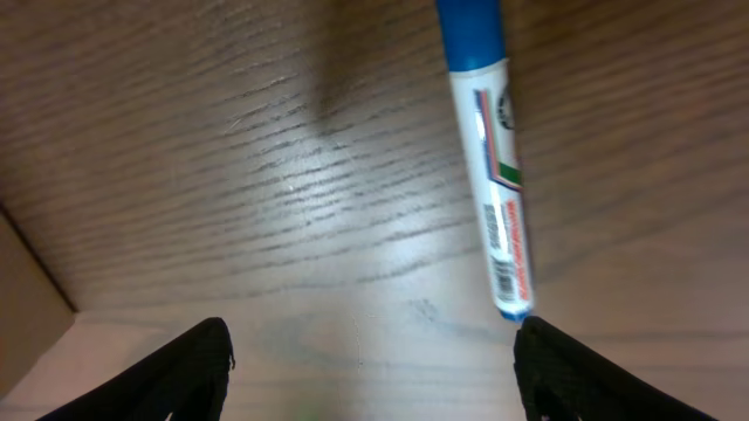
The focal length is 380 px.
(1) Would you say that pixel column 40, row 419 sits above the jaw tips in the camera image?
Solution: No
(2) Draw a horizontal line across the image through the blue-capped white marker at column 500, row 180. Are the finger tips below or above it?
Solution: Below
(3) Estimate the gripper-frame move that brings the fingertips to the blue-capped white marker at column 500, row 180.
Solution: 3.9 centimeters to the right, 3.1 centimeters up and 3.5 centimeters forward
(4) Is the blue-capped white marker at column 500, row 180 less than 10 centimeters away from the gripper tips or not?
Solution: Yes
